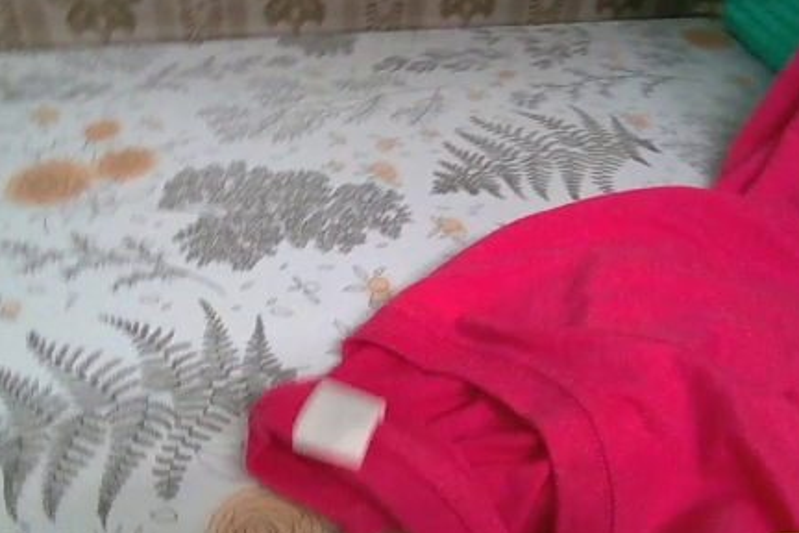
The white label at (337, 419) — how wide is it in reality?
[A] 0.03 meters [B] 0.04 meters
[A] 0.03 meters

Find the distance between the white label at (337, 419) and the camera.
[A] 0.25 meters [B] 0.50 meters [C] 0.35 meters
[A] 0.25 meters

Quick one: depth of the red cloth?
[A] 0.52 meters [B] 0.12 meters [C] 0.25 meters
[C] 0.25 meters

